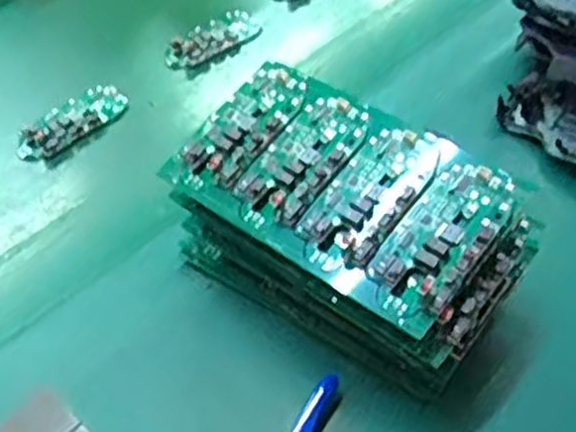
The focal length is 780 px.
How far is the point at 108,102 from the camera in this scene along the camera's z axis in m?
0.651

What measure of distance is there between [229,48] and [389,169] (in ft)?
1.023

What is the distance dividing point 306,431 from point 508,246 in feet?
0.489

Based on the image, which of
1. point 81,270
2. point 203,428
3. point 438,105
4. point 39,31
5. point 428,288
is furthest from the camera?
point 39,31

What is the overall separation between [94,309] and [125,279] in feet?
0.104

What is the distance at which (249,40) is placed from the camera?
28.26 inches

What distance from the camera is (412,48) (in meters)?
0.711

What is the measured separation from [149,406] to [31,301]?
12.4 centimetres

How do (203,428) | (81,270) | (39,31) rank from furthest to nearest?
1. (39,31)
2. (81,270)
3. (203,428)

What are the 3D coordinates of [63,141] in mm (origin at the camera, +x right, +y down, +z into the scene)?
(-180, -60, 616)

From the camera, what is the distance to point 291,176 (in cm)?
45.0

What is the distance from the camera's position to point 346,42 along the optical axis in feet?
2.353

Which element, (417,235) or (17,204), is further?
(17,204)

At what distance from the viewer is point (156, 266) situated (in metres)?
0.529

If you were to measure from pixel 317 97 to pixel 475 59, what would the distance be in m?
0.249

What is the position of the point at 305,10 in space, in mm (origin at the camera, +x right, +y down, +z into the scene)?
(18, -205, 772)

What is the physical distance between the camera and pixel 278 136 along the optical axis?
1.549 feet

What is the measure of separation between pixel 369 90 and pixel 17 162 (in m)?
0.301

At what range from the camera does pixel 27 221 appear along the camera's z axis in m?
0.564

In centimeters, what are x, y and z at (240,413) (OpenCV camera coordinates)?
(-2.8, 11.5, 44.9)

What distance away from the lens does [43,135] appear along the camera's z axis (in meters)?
0.623

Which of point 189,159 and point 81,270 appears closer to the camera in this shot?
point 189,159

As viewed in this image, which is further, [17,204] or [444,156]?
[17,204]
